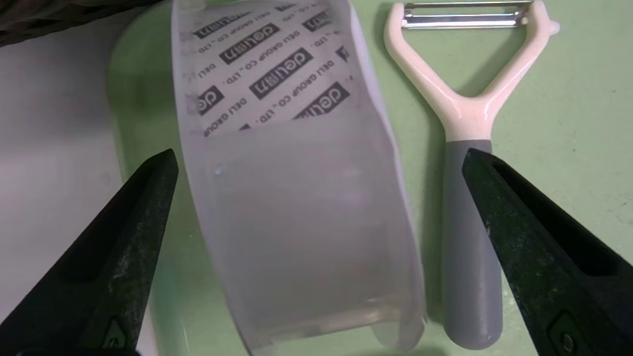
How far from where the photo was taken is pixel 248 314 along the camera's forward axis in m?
0.076

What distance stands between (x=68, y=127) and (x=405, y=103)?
0.151 meters

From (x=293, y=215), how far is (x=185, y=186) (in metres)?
0.110

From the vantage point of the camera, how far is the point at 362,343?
178 millimetres

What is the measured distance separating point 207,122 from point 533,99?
0.159 metres

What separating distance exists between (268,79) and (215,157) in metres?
0.018

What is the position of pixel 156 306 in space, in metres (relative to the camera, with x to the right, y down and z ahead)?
(-0.073, 0.059, 0.171)

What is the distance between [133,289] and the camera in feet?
0.268

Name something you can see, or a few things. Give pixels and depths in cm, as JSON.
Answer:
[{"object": "white round disc-shaped case", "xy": [298, 197], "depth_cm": 7.0}]

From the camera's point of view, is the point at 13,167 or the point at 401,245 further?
the point at 13,167

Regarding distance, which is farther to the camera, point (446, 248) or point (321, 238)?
point (446, 248)

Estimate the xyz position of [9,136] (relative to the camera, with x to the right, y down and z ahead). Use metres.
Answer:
(-0.138, -0.018, 0.160)

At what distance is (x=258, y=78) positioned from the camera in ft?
0.240

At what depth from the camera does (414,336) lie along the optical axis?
84 millimetres

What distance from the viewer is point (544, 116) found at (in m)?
0.177

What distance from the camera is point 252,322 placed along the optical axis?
7.8cm

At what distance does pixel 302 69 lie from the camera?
73 mm
